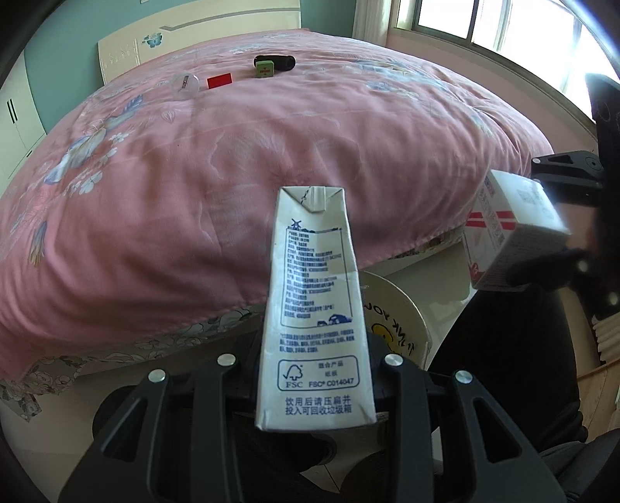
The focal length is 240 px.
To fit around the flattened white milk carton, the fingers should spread 3.6 centimetres.
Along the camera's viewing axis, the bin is 37.2 centimetres out.
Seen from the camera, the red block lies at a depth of 28.5 centimetres.
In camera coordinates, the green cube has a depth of 31.1 centimetres.
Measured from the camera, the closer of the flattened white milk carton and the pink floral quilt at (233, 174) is the flattened white milk carton.
